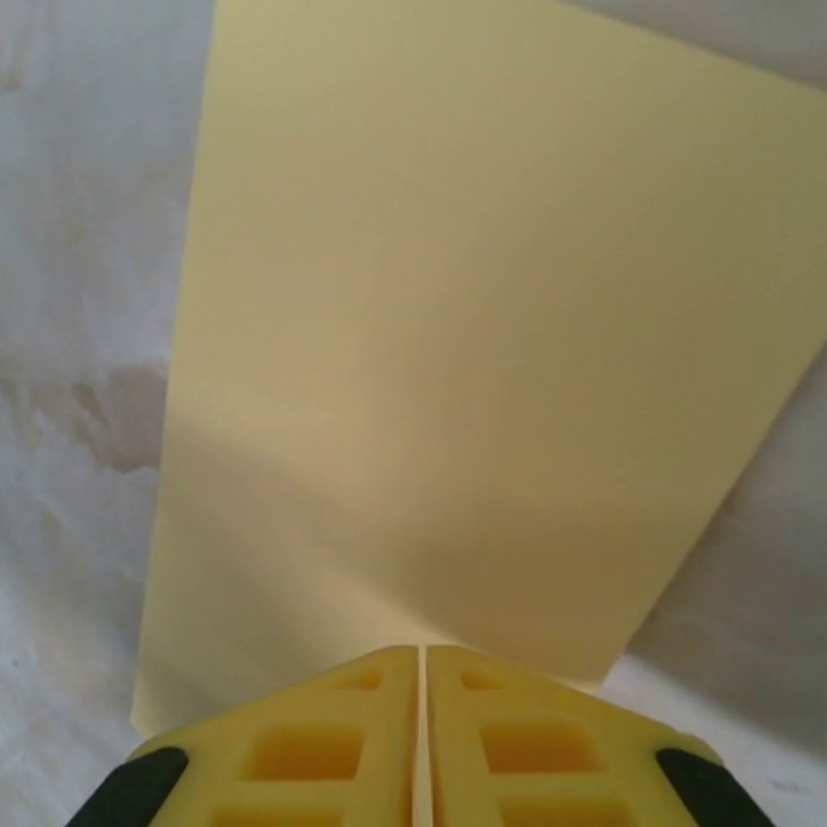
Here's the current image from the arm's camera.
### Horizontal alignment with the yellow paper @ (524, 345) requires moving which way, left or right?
Right

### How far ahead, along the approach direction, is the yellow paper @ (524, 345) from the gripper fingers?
Approx. 2.1 centimeters

